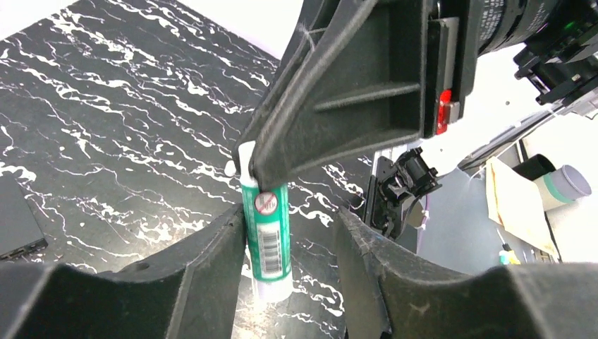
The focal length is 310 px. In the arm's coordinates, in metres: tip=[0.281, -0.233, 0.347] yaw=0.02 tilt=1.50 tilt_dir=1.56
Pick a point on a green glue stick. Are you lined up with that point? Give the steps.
Green glue stick: at (268, 236)
Where the gripper would land, going straight down: (187, 320)
Offset right in the picture ≈ -0.011 m, ignoring height (the point only appears right of the landing spot because of the viewpoint)
Offset up in the picture ≈ -0.019 m, ignoring height (the point only appears above the landing spot because of the viewpoint)
Picture right, in the arm's axes = (cos(yaw), sin(yaw)) = (cos(0.02), sin(0.02)) = (1.000, 0.020)
Picture up, in the arm's axes = (-sin(yaw), cos(yaw)) = (-0.020, 1.000)
Move = offset right · picture right + offset up · picture up = -0.011 · (1.000, 0.020) + (-0.019) · (-0.020, 1.000) = (-0.011, -0.019) m
Target = tip + move = (0.281, -0.233) + (-0.011, -0.019) = (0.270, -0.252) m
Distance to move = √((-0.011)² + (-0.019)²) = 0.022 m
Lined up (within 0.02 m)? 0.022 ≥ 0.02, so no
